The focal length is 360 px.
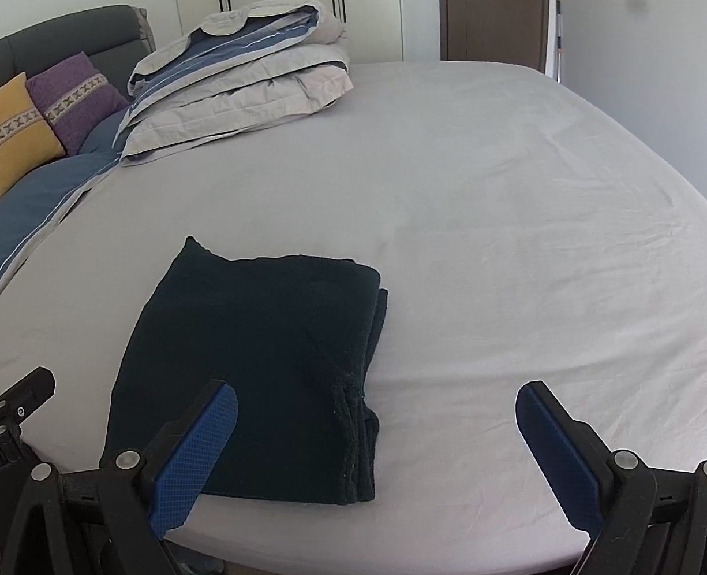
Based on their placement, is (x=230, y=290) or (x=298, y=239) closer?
(x=230, y=290)

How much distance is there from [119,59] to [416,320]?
1907 mm

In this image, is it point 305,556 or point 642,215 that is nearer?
point 305,556

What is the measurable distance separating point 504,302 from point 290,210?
0.330 meters

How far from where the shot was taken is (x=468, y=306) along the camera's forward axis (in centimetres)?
35.0

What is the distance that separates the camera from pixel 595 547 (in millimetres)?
41

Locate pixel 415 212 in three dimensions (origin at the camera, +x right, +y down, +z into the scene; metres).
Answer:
(0.084, -0.103, 0.480)

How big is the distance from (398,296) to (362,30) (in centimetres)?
224.5

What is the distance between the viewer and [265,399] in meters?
0.269

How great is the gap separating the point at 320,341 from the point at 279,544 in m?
0.169

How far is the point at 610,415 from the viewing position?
0.239 metres

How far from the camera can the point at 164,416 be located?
0.268 meters

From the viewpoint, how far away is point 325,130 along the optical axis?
74.9cm

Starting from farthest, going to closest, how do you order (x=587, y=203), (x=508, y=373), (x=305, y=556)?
(x=587, y=203), (x=508, y=373), (x=305, y=556)

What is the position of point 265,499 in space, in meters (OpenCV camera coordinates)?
(-0.066, 0.153, 0.224)

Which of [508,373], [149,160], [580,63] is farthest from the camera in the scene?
[580,63]

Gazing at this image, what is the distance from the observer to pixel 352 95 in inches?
37.75

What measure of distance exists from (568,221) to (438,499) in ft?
1.332

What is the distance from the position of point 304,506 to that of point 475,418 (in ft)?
0.495

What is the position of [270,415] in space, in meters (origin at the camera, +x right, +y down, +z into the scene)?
(-0.064, 0.097, 0.259)

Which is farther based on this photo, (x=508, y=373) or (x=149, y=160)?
(x=149, y=160)

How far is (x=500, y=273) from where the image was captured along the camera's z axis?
380 millimetres

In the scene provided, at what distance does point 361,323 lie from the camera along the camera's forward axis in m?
0.305
